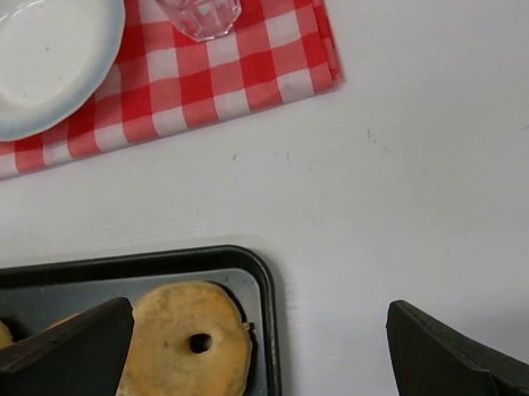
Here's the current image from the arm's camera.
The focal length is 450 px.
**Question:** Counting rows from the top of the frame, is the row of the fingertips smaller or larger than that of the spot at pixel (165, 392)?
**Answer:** smaller

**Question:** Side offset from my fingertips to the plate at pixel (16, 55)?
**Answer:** 25 cm left

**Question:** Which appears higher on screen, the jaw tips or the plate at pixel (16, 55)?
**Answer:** the plate at pixel (16, 55)

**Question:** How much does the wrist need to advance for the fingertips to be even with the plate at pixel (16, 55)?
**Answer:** 34 cm

